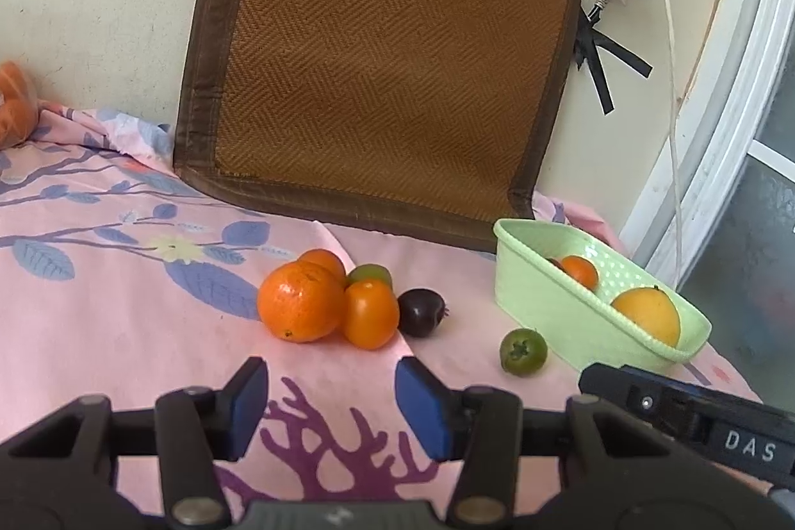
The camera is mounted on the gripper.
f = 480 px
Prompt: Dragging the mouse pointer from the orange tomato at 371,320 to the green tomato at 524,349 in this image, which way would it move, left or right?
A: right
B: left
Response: A: right

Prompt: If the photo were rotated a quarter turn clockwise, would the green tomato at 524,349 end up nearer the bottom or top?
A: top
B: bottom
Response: B: bottom

